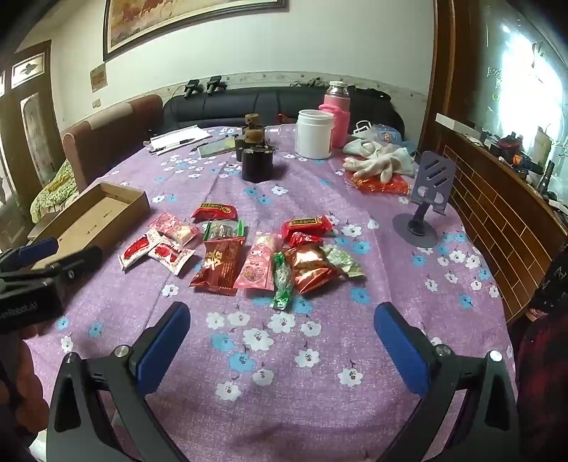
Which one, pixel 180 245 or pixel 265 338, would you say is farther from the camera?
pixel 180 245

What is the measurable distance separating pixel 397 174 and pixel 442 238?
17.9cm

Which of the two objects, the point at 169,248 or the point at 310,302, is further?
the point at 169,248

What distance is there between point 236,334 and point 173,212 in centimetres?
23.8

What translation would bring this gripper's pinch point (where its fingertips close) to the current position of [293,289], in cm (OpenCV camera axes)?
(1.0, 1.7, 9.7)

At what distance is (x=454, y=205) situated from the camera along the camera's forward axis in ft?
2.805

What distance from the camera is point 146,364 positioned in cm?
6.1

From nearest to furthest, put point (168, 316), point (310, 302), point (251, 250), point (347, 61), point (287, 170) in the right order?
1. point (168, 316)
2. point (310, 302)
3. point (251, 250)
4. point (287, 170)
5. point (347, 61)

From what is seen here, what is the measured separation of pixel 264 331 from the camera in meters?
0.191

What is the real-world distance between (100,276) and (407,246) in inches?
17.22

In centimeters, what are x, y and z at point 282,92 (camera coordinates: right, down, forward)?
(-0.3, -102.5, 128.2)

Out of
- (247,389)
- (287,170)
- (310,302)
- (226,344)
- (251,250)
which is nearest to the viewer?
(247,389)

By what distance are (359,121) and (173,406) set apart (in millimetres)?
1602

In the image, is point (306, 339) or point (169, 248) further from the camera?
point (169, 248)

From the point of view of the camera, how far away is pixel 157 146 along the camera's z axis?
0.586 metres

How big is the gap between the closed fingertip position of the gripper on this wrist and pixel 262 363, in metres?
0.082

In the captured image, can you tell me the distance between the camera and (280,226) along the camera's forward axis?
0.302 metres

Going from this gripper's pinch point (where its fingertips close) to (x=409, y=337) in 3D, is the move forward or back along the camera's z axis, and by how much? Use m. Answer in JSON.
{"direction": "back", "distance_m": 0.056}

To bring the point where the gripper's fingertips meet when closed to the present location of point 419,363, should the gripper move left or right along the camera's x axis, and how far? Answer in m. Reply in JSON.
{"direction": "right", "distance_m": 0.050}

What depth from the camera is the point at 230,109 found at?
132.2cm

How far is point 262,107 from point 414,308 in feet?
4.909

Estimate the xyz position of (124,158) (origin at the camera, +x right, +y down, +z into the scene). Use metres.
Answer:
(-1.190, -0.609, 1.245)

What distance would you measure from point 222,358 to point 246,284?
7.7 cm

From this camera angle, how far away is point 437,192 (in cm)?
25.0

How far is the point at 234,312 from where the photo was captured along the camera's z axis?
0.206m

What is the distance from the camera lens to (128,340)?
0.167 meters

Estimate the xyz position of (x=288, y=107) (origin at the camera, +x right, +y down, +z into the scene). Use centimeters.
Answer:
(4.3, -89.2, 129.0)
